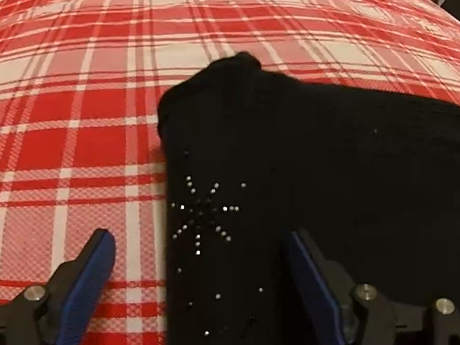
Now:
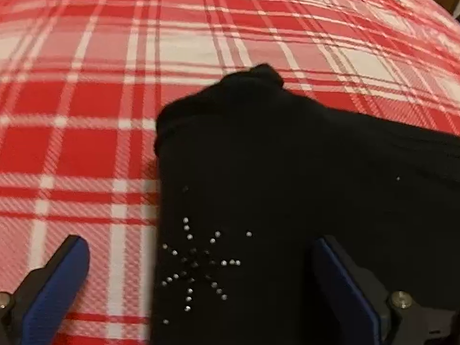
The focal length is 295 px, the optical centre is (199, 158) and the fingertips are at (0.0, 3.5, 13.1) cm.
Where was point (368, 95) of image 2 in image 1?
[348, 78]
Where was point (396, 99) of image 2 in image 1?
[376, 79]
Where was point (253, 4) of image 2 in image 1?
[236, 12]
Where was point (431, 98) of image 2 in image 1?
[412, 75]
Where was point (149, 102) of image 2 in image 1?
[150, 102]
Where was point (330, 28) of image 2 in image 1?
[310, 25]
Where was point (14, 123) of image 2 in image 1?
[31, 128]
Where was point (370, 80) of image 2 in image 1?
[350, 65]
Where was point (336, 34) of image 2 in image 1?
[316, 29]
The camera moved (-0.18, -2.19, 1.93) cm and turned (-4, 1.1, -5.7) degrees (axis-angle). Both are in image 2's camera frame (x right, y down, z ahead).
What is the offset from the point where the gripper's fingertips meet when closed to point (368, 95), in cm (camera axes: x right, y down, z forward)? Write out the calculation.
In image 1: (348, 78)
Lens distortion: large, but it mostly cancels out here
Corrected for the turn = (348, 78) rotated by (4, -1.1, 5.7) degrees = (352, 72)
Shift in y = 72 − 95 = -23 px
Pixels from centre = 72 − 158 = -86 px
Depth = (focal length × move down − pixels from centre × move ahead) / shift = (295 × (-2.19) − (-86) × 1.93) / (-23) = (-646.05 − (-165.98)) / (-23) = -480.07 / (-23) = 20.9 cm
Right of the camera ≈ 13.8 cm
Down from the camera ≈ -5.1 cm
Offset = (right, down, depth) − fingertips = (13.8, -5.1, 20.9) − (0.0, 3.5, 13.1) = (13.8, -8.6, 7.8) cm
Between the fingers? no
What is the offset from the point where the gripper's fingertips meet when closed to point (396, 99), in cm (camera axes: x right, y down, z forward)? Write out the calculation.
In image 1: (376, 79)
Lens distortion: large, but it mostly cancels out here
Corrected for the turn = (376, 79) rotated by (4, -1.1, 5.7) degrees = (380, 76)
Shift in y = 76 − 99 = -23 px
Pixels from centre = 76 − 158 = -82 px
Depth = (focal length × move down − pixels from centre × move ahead) / shift = (295 × (-2.19) − (-82) × 1.93) / (-23) = (-646.05 − (-158.26)) / (-23) = -487.79 / (-23) = 21.2 cm
Right of the camera ≈ 17.2 cm
Down from the camera ≈ -5.1 cm
Offset = (right, down, depth) − fingertips = (17.2, -5.1, 21.2) − (0.0, 3.5, 13.1) = (17.2, -8.6, 8.1) cm
Between the fingers? no
